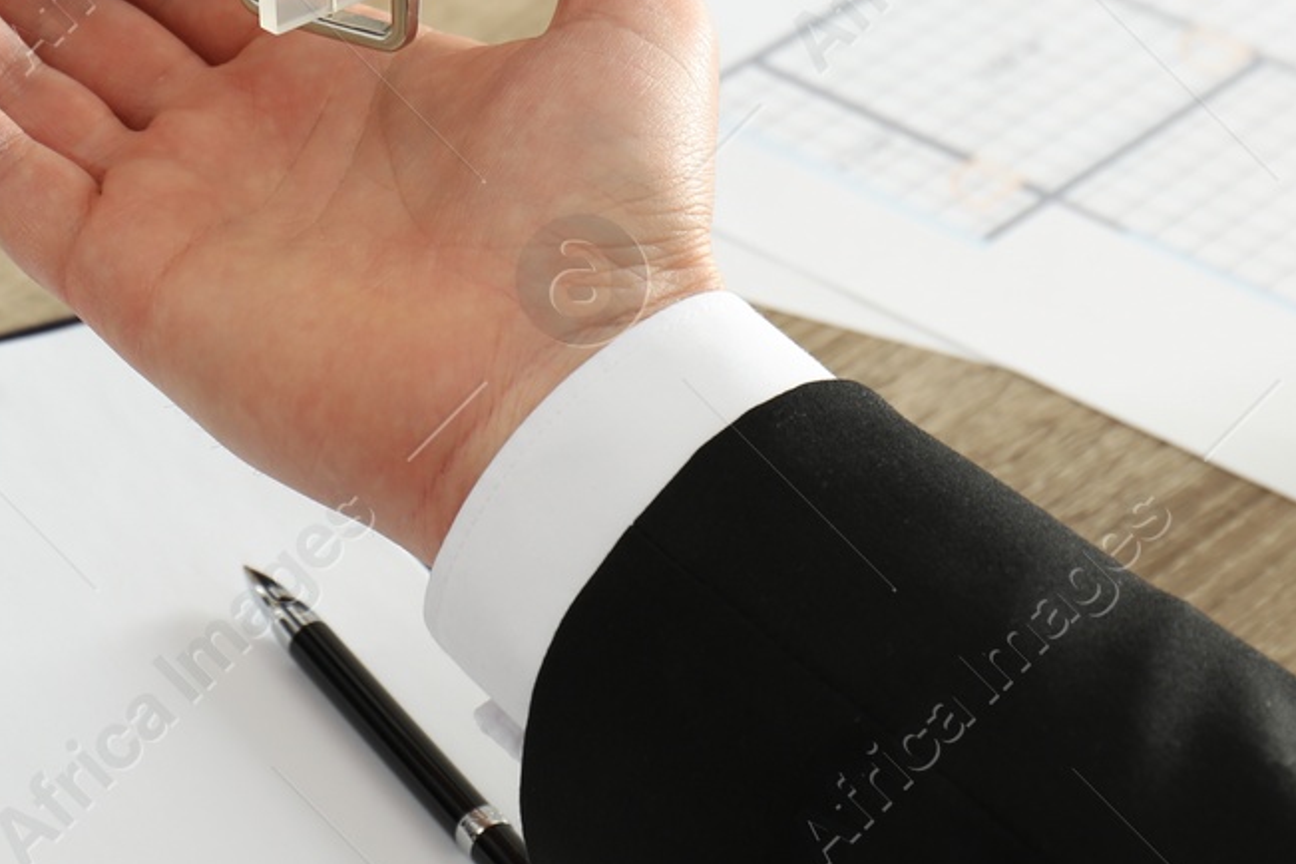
> How far is the point at (954, 624) from the white shirt cuff at (594, 478)?
A) 3.1 cm B) 6.1 cm
B
> distance from camera to the white shirt cuff at (594, 478)?
A) 62.7 cm B) 39.1 cm C) 24.4 cm
A
> What's the camera's distance to the point at (954, 624)?
A) 40.5 cm B) 60.0 cm C) 88.9 cm
B
> In three-dimensional space, how far apart are the point at (92, 462) and the point at (1085, 395)?
A) 18.1 cm B) 1.9 cm C) 8.6 cm D) 4.1 cm
A
